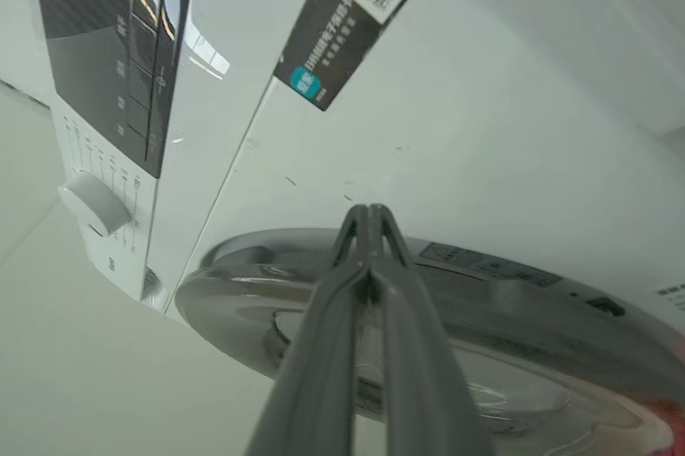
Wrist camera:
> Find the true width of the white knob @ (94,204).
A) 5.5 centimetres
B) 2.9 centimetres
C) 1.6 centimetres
A)
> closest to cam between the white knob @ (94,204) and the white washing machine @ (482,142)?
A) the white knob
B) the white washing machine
B)
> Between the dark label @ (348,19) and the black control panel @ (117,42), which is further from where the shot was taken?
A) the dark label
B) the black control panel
B)
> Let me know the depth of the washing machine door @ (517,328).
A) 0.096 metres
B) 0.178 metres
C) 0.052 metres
B)
